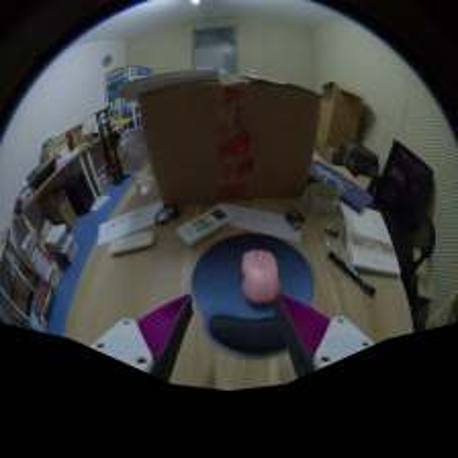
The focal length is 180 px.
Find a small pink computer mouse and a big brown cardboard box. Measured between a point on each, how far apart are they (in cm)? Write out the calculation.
Small pink computer mouse: pixel (258, 272), depth ≈ 28.1 cm
Big brown cardboard box: pixel (225, 135), depth ≈ 35.5 cm
Difference across the image ≈ 27.9 cm
Depth difference = 35.5 − 28.1 = 7.4 cm
Distance = √(difference across the image² + depth difference²) = √(27.9² + 7.4²) = 28.9 cm
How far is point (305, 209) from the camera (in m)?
0.46
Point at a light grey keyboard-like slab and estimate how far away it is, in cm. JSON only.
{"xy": [207, 223], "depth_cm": 40.4}
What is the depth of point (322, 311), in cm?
26.2
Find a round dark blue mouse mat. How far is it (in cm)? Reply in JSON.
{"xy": [262, 307], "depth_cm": 27.4}
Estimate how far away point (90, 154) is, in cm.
180.6
